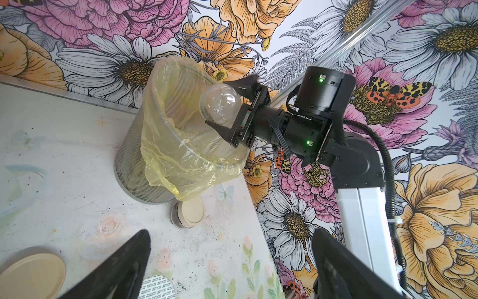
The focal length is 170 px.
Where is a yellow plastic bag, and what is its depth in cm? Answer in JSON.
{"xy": [191, 161], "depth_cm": 26.5}
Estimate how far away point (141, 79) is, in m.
0.507
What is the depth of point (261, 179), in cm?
85.8
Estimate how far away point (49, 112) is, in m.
0.396
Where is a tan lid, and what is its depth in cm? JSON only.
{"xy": [190, 208], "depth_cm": 45.0}
